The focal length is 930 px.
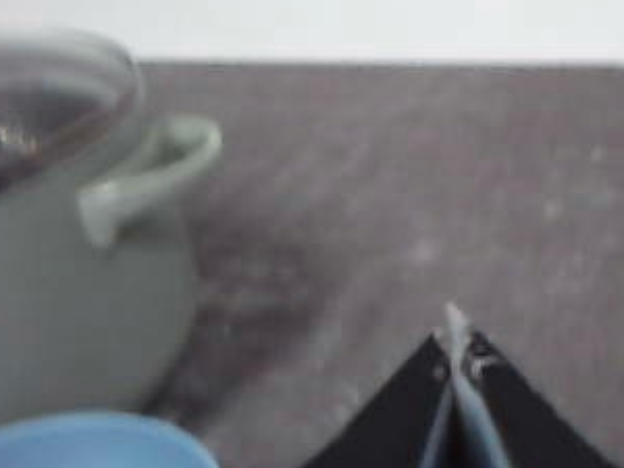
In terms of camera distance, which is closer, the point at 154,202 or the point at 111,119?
the point at 154,202

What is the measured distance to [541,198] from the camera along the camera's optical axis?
22.00 inches

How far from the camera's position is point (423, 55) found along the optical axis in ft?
2.716

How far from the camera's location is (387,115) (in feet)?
2.356

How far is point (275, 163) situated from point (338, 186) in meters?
0.067

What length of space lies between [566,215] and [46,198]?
307 millimetres

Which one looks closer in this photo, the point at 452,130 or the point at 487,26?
the point at 452,130

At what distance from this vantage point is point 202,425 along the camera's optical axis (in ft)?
1.374

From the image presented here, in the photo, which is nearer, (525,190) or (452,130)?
(525,190)

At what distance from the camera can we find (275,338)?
47.0cm

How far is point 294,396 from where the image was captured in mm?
427

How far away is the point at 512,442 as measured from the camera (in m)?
0.096

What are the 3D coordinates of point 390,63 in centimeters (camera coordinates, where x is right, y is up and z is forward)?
(6.9, 15.3, 83.3)

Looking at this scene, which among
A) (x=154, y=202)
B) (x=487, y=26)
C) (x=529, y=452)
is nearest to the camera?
(x=529, y=452)

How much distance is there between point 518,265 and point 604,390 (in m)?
0.115

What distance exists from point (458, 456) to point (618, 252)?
40.0 cm

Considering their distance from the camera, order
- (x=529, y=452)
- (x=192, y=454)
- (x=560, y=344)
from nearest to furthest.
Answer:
(x=529, y=452) → (x=192, y=454) → (x=560, y=344)

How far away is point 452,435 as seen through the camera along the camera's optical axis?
0.115 meters

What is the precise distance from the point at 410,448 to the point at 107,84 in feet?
1.171

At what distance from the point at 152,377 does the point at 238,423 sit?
44mm

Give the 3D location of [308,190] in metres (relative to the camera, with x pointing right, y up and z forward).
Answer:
(-0.002, 0.029, 0.618)

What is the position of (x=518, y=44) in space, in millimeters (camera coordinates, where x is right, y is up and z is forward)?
(177, 164, 788)

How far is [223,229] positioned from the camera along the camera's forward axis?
0.582m
